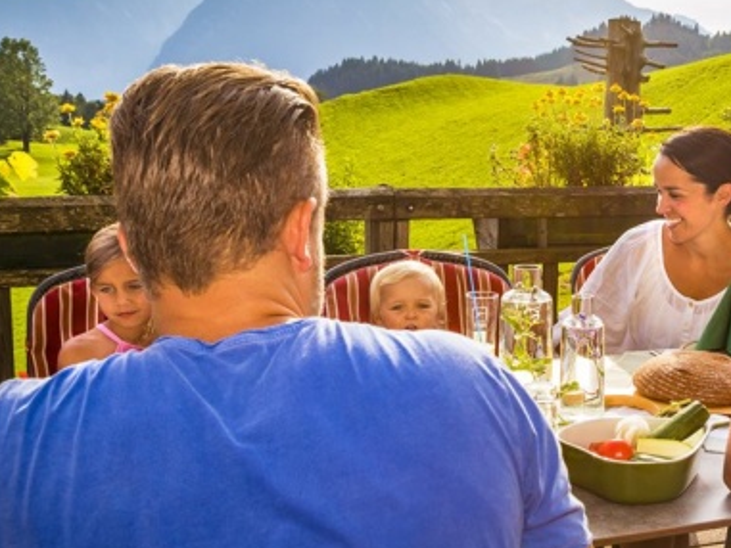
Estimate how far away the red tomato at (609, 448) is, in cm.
187.4
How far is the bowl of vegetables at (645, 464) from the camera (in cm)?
187.4
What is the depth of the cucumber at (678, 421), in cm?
196.7
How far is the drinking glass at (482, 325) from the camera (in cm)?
240.6
